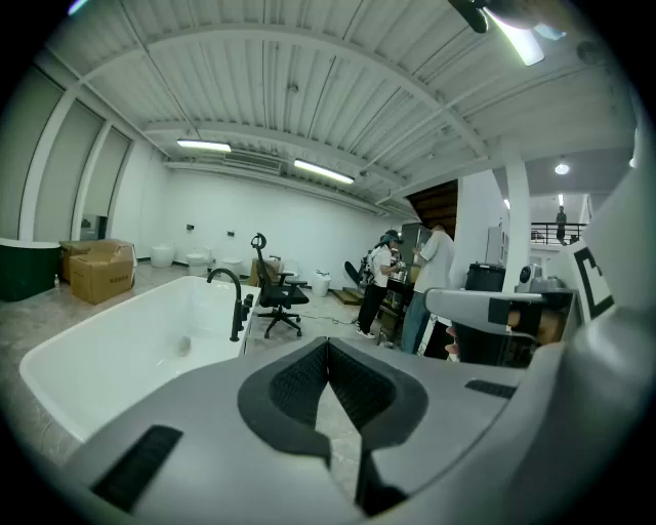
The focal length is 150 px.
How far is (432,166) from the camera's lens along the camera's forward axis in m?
2.229

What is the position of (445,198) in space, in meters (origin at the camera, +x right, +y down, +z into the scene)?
(2.578, -1.388, 2.753)

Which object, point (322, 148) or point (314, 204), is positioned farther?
point (314, 204)

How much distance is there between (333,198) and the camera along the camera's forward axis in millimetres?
3980

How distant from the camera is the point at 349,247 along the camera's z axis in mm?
4391

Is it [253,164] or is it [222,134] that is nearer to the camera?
[222,134]

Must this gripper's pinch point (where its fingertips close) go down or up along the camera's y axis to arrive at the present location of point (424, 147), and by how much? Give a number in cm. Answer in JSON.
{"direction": "up", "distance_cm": 183.8}

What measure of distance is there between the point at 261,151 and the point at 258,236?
98.77 inches

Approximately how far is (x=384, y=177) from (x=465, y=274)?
2232mm

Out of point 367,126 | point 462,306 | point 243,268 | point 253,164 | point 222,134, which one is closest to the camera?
point 462,306

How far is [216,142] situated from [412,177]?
150.07 inches

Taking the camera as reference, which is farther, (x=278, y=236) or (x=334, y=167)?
(x=278, y=236)

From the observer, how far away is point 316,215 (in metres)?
4.058

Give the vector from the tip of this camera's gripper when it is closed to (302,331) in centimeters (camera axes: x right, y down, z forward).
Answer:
(-32.1, 85.8, 180.0)

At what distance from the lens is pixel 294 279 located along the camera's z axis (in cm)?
358.0

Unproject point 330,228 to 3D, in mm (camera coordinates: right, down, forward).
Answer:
(100, -934, 4195)

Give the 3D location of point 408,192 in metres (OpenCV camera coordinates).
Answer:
(1.775, -1.523, 2.982)

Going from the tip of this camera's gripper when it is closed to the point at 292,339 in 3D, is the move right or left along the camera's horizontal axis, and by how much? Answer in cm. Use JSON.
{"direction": "left", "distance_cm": 40.9}

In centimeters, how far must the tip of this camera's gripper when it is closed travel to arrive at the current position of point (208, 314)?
158.2

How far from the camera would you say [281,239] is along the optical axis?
12.654 feet

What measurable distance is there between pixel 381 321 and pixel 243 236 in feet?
12.022

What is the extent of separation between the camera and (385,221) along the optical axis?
468.8 cm

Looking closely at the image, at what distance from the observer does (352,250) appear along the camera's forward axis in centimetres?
442.7

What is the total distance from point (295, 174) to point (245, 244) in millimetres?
2245

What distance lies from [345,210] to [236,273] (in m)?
3.304

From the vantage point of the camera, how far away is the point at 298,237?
3978 mm

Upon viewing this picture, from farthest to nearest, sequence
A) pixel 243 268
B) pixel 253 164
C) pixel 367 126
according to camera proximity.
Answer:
1. pixel 243 268
2. pixel 253 164
3. pixel 367 126
